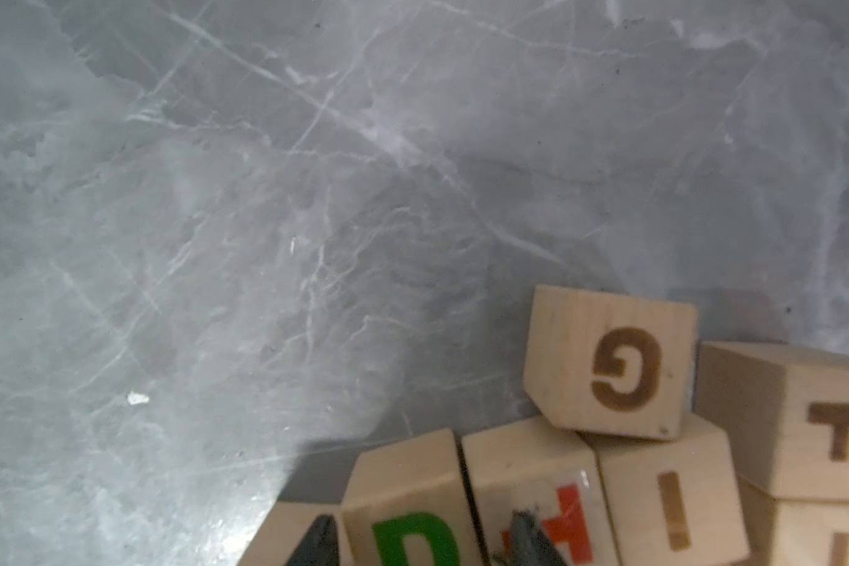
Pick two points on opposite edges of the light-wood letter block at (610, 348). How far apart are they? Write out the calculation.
Physical size: about 2.9 cm
Edges: (600, 432), (617, 295)
Size in the image = sqrt((617 - 600)^2 + (432 - 295)^2) = 138 px
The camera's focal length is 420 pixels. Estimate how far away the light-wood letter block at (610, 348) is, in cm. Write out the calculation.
Distance from the camera = focal length * physical size / size in the image = 420 * 2.9 / 138 = 8.8 cm
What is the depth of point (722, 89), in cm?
11.7
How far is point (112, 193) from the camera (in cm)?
11.9
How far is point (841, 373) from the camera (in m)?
0.093
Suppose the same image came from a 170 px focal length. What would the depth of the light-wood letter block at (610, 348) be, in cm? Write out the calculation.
Distance from the camera = focal length * physical size / size in the image = 170 * 2.9 / 138 = 3.6 cm
